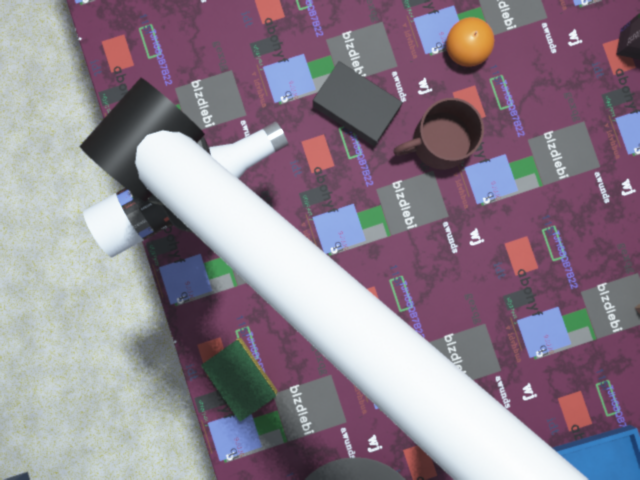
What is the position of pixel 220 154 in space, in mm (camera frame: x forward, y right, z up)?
(758, -108, 93)

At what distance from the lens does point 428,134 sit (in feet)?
3.307

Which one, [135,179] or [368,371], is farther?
[135,179]

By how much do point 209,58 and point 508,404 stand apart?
2.156ft

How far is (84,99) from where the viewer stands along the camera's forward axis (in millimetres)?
1721

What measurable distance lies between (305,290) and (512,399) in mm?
692

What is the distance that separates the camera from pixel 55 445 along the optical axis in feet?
5.486

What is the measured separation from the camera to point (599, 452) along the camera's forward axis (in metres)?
0.983

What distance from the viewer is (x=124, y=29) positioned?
1021mm

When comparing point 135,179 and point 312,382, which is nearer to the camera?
point 135,179

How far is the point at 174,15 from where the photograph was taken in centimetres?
102.2

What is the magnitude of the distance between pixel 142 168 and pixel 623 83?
2.662ft

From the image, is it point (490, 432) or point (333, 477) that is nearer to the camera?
point (490, 432)

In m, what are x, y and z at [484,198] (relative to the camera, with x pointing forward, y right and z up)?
(1.007, 0.237, 0.060)

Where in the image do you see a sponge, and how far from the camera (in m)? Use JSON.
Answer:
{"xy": [240, 379], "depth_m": 0.954}

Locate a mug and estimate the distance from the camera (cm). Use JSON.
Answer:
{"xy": [446, 134], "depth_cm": 100.8}

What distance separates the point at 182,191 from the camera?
0.436 meters

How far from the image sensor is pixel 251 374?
954mm

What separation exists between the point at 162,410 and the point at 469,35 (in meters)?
1.154
